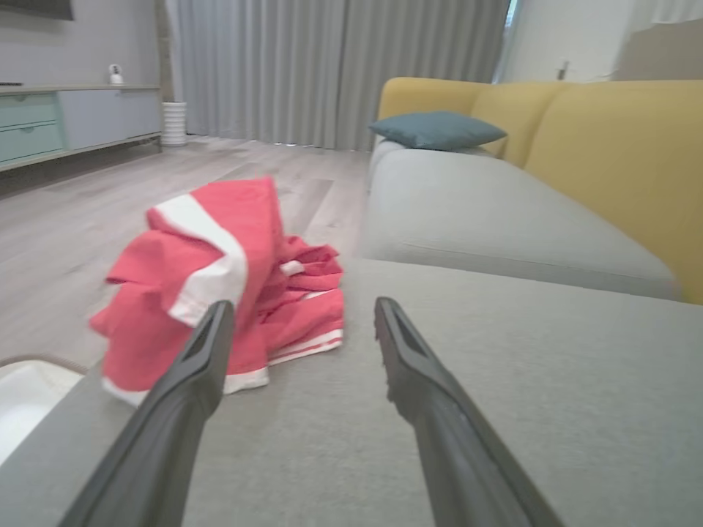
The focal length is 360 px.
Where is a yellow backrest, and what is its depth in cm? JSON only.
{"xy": [651, 148], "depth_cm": 78.7}
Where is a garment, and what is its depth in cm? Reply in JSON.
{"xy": [211, 255], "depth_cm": 25.1}
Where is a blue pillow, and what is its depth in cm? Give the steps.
Location: (436, 130)
Endpoints: (372, 131), (502, 131)
Apparent size = 502 - 372 = 130 px
Physical size: about 61.7 cm
Depth = focal length * physical size / apparent size = 360 * 61.7 / 130 = 170.9 cm
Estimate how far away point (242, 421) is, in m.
0.25
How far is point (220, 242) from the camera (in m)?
0.25
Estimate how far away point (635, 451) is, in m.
0.23
